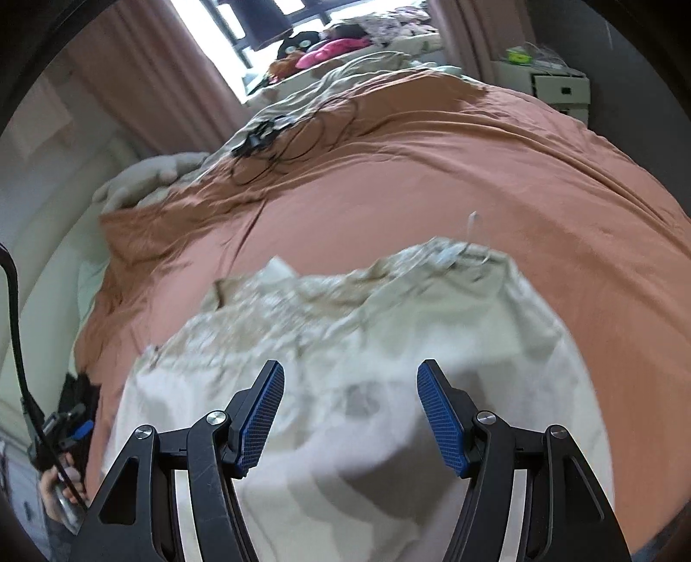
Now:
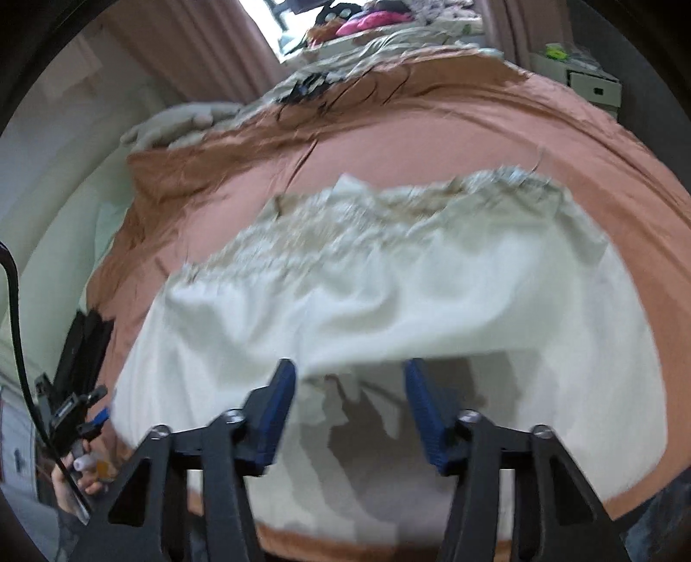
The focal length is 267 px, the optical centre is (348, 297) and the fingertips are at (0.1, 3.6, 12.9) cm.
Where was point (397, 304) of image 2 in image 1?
[311, 422]
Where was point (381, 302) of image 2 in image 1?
[295, 419]
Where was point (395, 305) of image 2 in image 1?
[310, 423]
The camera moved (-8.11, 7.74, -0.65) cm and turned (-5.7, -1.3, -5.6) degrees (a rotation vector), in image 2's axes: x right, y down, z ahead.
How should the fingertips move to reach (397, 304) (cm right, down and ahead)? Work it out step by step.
In image 1: (311, 422)
Lens distortion: small
Without the rotation = (311, 422) rotated by (5.7, 1.3, 5.6) degrees = (308, 387)
Disparity in x = 308 - 397 = -89 px
Pixels from centre = 308 - 348 = -40 px
Depth = (focal length * move right - pixels from centre * move ahead) / disparity = (267 * (-8.11) - (-40) * (-0.65)) / (-89) = (-2165.37 - 26) / (-89) = -2191.37 / (-89) = 24.6 cm
Right of the camera = (x - centre x) * depth / focal length = (397 - 348) * 24.6 / 267 = 4.5 cm
Down from the camera = (y - centre y) * depth / focal length = (304 - 297) * 24.6 / 267 = 0.6 cm
Offset = (right, down, depth) - fingertips = (4.5, 0.6, 24.6) - (0.1, 3.6, 12.9) = (4.4, -3.0, 11.7) cm
If I closed now, would that point be between the fingertips? no
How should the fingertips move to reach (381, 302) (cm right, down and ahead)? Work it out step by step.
In image 1: (295, 419)
Lens distortion: small
Without the rotation = (295, 419) rotated by (5.7, 1.3, 5.6) degrees = (293, 383)
Disparity in x = 293 - 381 = -88 px
Pixels from centre = 293 - 348 = -55 px
Depth = (focal length * move right - pixels from centre * move ahead) / disparity = (267 * (-8.11) - (-55) * (-0.65)) / (-88) = (-2165.37 - 35.75) / (-88) = -2201.12 / (-88) = 25.0 cm
Right of the camera = (x - centre x) * depth / focal length = (381 - 348) * 25.0 / 267 = 3.1 cm
Down from the camera = (y - centre y) * depth / focal length = (302 - 297) * 25.0 / 267 = 0.5 cm
Offset = (right, down, depth) - fingertips = (3.1, 0.5, 25.0) - (0.1, 3.6, 12.9) = (3.0, -3.1, 12.1) cm
If I closed now, would that point be between the fingertips? no
